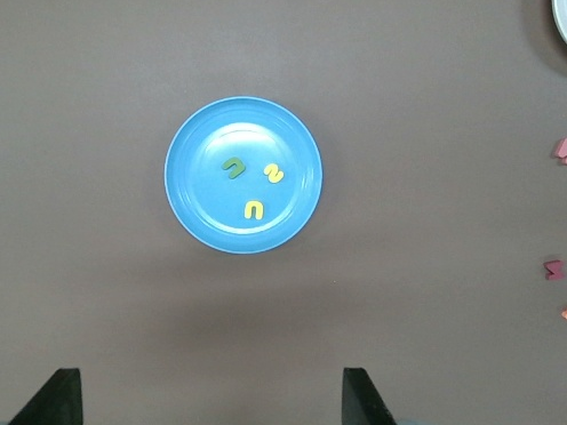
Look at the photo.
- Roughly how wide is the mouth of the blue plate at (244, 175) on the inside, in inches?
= 7.2
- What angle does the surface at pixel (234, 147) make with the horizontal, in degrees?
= 1
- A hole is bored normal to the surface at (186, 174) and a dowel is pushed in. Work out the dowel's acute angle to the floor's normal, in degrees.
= 21
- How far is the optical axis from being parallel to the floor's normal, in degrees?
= 10
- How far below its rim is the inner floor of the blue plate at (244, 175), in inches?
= 0.7
